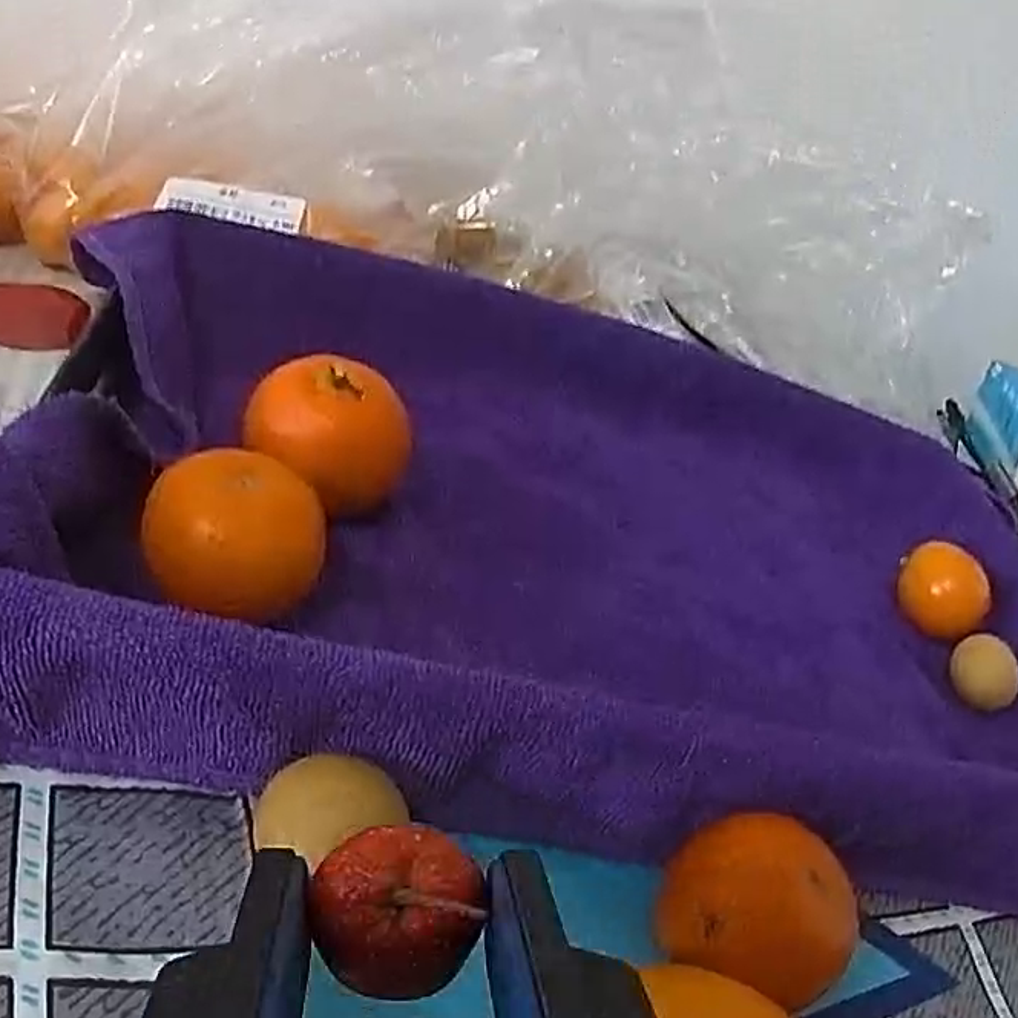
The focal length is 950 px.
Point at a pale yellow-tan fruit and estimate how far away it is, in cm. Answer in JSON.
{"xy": [331, 805], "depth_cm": 15.0}
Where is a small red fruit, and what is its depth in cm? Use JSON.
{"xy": [396, 912], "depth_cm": 10.9}
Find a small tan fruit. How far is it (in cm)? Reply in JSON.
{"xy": [983, 673], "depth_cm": 25.5}
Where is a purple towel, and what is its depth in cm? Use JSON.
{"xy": [563, 557], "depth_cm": 25.4}
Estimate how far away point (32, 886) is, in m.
0.145
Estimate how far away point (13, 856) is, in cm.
14.8
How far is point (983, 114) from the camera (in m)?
0.419
